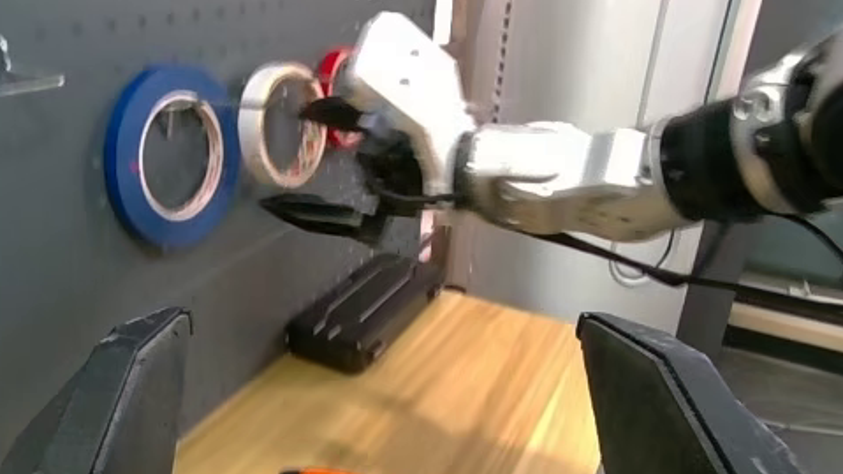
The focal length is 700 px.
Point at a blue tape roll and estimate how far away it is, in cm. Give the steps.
Position in the image: (173, 229)
Edges: (172, 66), (172, 247)
Apparent size = 247 − 66 = 181 px
Real size ≈ 11.4 cm
Depth = focal length × real size ÷ apparent size = 700 × 11.4 ÷ 181 = 44.1 cm
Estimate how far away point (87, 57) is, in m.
0.384
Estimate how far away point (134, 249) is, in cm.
44.9
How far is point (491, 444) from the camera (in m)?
0.538
